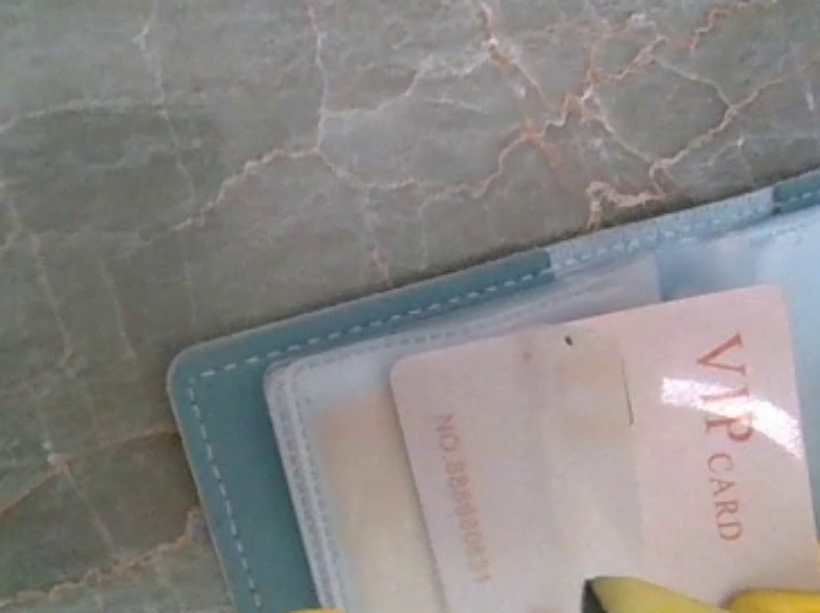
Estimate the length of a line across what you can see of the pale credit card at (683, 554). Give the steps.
Physical span ~ 5.5 cm
Opposite edges: (447, 607), (813, 526)
Apparent span = sqrt((813 - 447)**2 + (607 - 526)**2) = 375 px
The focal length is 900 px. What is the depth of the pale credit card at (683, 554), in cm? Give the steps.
Distance = focal length * physical span / apparent span = 900 * 5.5 / 375 = 13.2 cm
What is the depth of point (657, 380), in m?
0.125
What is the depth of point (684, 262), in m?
0.148
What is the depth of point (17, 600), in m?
0.120
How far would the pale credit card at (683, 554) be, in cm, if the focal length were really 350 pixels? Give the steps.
Distance = focal length * physical span / apparent span = 350 * 5.5 / 375 = 5.1 cm
